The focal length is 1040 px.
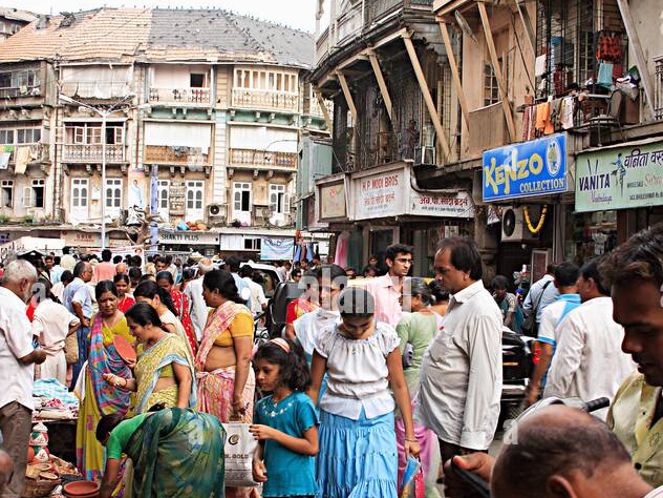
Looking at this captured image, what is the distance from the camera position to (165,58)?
62.2 metres

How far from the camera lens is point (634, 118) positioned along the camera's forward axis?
18.1 metres

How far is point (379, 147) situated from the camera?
30.5 metres

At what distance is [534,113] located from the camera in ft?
66.2

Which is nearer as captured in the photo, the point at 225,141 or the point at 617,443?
the point at 617,443

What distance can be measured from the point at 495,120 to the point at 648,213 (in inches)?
215

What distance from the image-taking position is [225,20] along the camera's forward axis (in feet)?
220

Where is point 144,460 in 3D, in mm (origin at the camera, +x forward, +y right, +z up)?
(6832, -1238, -1395)

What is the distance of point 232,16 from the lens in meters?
67.3

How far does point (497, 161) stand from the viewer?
820 inches

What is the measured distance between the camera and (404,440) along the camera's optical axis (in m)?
7.18

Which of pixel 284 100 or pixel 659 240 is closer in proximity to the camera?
pixel 659 240

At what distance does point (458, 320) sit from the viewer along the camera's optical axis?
6229mm

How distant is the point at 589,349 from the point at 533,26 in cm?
1643

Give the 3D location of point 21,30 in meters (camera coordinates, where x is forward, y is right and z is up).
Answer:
(69.23, -19.91, 13.89)

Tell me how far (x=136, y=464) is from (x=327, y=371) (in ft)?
5.32

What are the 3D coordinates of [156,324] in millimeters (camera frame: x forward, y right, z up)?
(7211, -1203, -519)

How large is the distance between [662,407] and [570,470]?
1224 mm

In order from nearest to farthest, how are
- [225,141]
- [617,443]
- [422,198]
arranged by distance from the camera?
[617,443] → [422,198] → [225,141]

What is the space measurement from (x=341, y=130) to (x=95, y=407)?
94.2 feet

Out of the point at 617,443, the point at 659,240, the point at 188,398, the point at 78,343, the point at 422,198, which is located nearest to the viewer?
the point at 617,443

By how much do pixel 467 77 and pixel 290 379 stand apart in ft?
66.8

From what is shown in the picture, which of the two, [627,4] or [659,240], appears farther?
[627,4]
